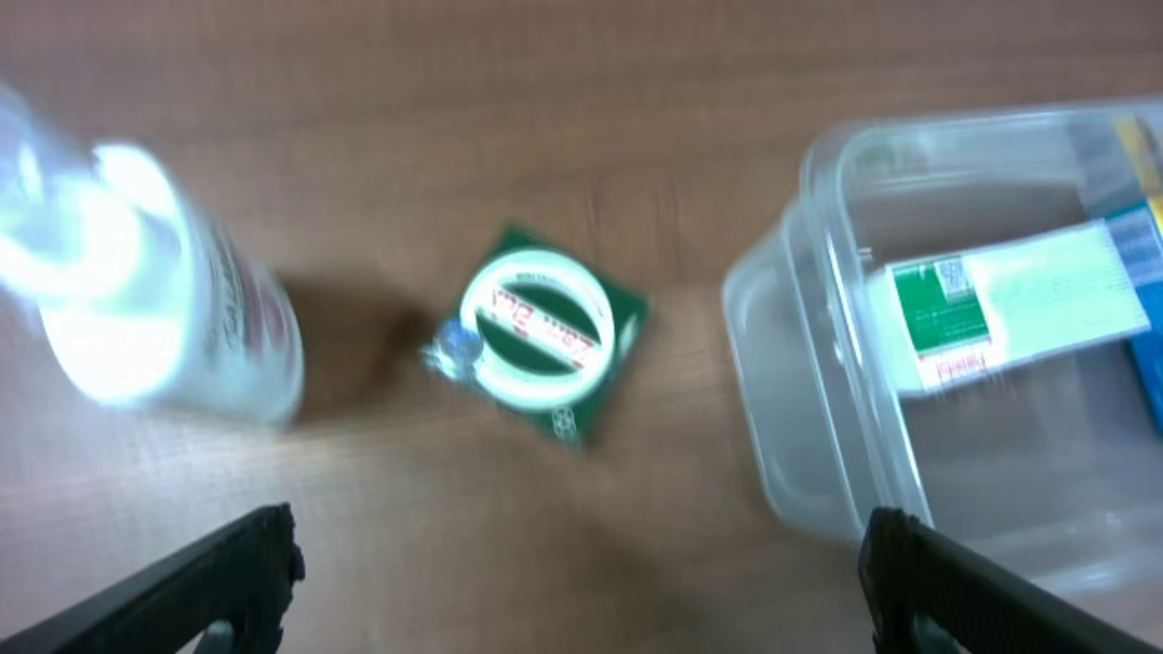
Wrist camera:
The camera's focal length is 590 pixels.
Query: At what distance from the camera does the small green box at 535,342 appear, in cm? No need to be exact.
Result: 21 cm.
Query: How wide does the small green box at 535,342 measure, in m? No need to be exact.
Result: 0.06 m.
